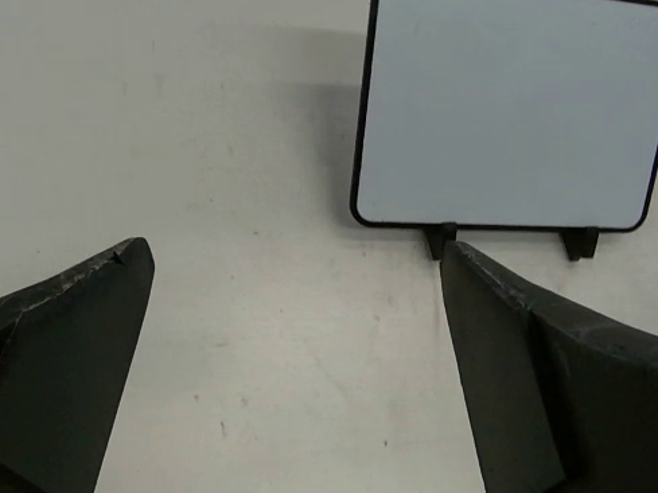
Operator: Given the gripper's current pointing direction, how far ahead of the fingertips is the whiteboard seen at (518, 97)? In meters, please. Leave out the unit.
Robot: 0.262
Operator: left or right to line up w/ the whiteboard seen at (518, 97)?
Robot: right
